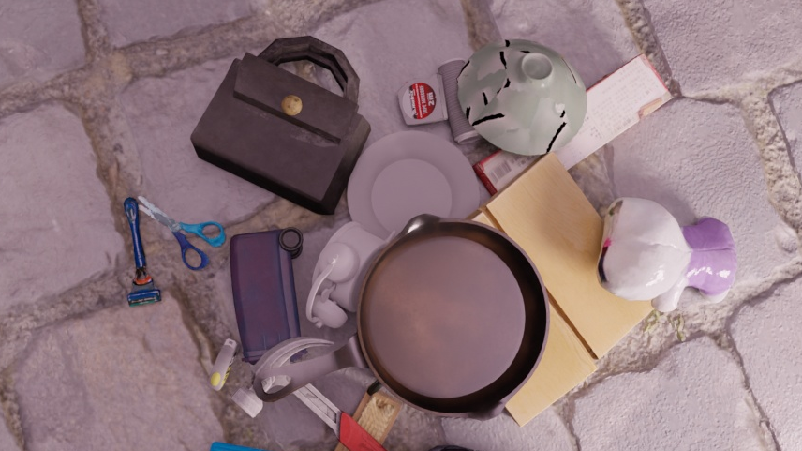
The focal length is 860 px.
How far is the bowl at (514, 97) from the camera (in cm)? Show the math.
Edges: (457, 97), (587, 97)
Physical span parallel to the image plane ≈ 16.3 cm
Span in pixels = 587 - 457 = 130 px
Depth = focal length · physical span / span in pixels = 860 · 16.3 / 130 = 107.8 cm
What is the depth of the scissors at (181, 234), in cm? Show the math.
Edges: (138, 208), (225, 239)
Physical span parallel to the image plane ≈ 11.9 cm
Span in pixels = √((225 - 138)² + (239 - 208)²) = 92 px
Depth = focal length · physical span / span in pixels = 860 · 11.9 / 92 = 111.2 cm
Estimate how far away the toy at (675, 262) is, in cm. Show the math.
Edges: (598, 258), (737, 258)
Physical span parallel to the image plane ≈ 17.4 cm
Span in pixels = 737 - 598 = 139 px
Depth = focal length · physical span / span in pixels = 860 · 17.4 / 139 = 107.7 cm
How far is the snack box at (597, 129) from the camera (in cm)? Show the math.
Edges: (487, 190), (659, 75)
Physical span parallel to the image plane ≈ 27.5 cm
Span in pixels = √((659 - 487)² + (190 - 75)²) = 207 px
Depth = focal length · physical span / span in pixels = 860 · 27.5 / 207 = 114.3 cm
